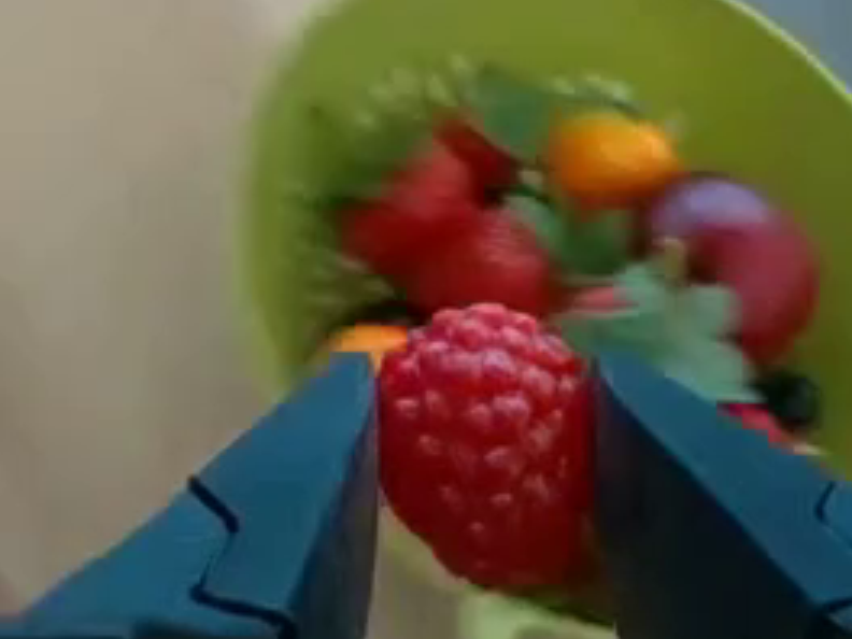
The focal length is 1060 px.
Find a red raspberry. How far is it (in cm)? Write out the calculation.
Location: (482, 382)
Edge pixels: (485, 304), (485, 585)
Span in pixels = 585 - 304 = 281 px
True span: about 2.7 cm
Depth = focal length * true span / span in pixels = 1060 * 2.7 / 281 = 10.2 cm
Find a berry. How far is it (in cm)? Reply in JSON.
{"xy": [488, 269], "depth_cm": 20.8}
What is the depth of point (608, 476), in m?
0.099
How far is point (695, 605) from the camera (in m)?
0.079
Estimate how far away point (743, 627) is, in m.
0.072
